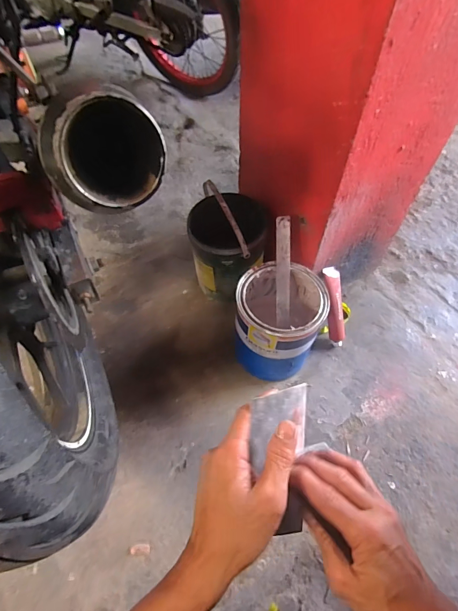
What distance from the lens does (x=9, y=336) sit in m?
0.42

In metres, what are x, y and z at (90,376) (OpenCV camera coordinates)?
(-0.258, 0.133, 0.630)

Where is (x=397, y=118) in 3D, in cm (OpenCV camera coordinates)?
(24.2, -26.9, 48.6)

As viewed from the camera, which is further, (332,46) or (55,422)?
(55,422)

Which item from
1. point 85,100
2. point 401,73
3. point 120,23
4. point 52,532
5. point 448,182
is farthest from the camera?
point 120,23

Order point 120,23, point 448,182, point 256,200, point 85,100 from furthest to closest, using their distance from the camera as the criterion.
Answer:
point 120,23 → point 448,182 → point 256,200 → point 85,100

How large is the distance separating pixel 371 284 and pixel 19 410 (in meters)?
0.86

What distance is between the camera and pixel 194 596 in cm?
24.2

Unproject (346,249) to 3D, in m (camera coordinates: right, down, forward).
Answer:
(0.250, -0.120, 0.722)

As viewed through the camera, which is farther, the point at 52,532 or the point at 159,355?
the point at 159,355

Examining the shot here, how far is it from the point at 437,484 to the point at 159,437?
0.53 meters

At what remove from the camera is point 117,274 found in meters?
0.92

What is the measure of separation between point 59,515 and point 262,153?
0.66 meters

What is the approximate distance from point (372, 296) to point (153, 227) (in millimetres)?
649

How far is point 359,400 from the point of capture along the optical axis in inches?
28.19

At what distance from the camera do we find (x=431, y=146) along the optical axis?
0.60m

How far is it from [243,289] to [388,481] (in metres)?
0.45

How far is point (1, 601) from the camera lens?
53.6 centimetres

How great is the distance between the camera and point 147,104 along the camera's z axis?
4.813ft

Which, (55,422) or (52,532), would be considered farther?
(55,422)

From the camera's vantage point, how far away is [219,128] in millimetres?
1329

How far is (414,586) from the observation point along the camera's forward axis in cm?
25.9

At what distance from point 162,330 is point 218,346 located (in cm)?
14.6
